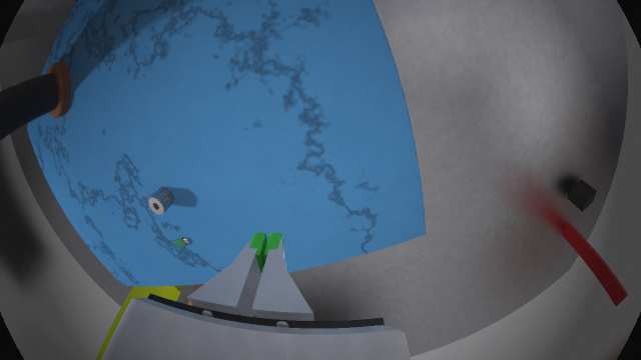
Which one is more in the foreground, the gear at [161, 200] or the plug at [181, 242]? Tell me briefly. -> The gear, I think.
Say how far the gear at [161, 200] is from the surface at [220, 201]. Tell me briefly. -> roughly 2.9 inches
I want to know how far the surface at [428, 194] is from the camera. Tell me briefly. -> About 42.4 inches from the camera.
